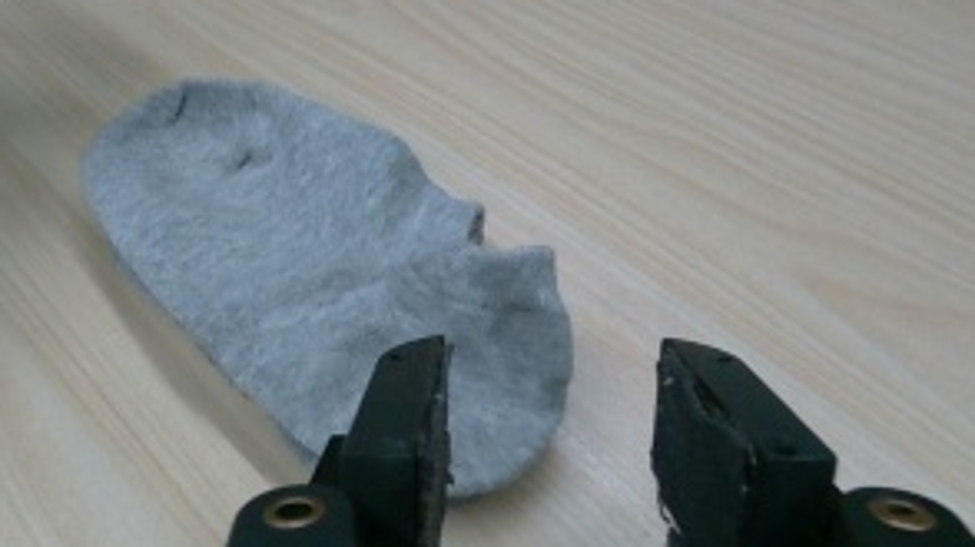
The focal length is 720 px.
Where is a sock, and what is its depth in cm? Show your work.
Position in the image: (286, 233)
Opposite edges: (247, 392), (416, 163)
Size in the image = sqrt((416 - 247)^2 + (392 - 163)^2) = 285 px
True size: about 7.8 cm
Distance from the camera = focal length * true size / size in the image = 720 * 7.8 / 285 = 19.7 cm
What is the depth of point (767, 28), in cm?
28.2
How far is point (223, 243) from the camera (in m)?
0.199
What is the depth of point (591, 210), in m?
0.224
